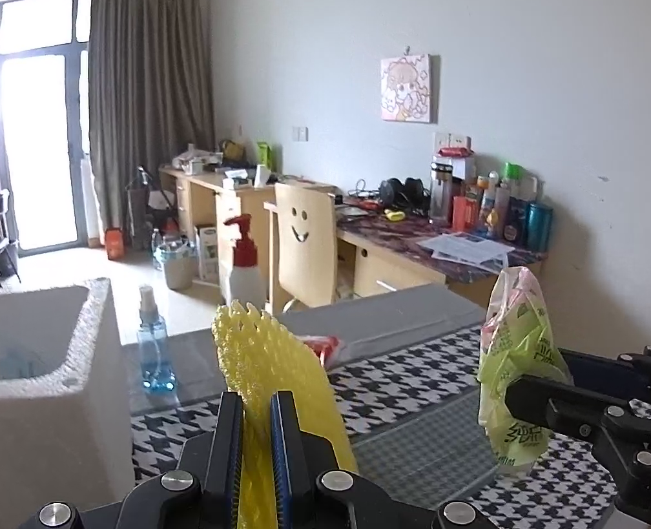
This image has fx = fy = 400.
[request] Which one is more distant from the lens: pixel [487, 44] or pixel [0, 453]?
[reply] pixel [487, 44]
[request] Give me the depth of pixel [229, 78]. Measure in cm. Roughly is fine.
[reply] 311 centimeters
[request] Given 40 centimeters, is pixel [515, 312] nearer the camera than that? True or false?
[reply] true
[request] What's the distance between pixel [515, 312] and pixel [229, 78] (cm)? Roughly is fine.
[reply] 348 centimeters
[request] please estimate depth for pixel [41, 134]
Measure in cm. Roughly is fine.
[reply] 282 centimeters
[request] Estimate depth: pixel [47, 437]. Measure in cm. Roughly is fine.
[reply] 16 centimeters
[request] What's the camera depth reading for pixel [494, 9] (cm)? Roughly is fine.
[reply] 113 centimeters
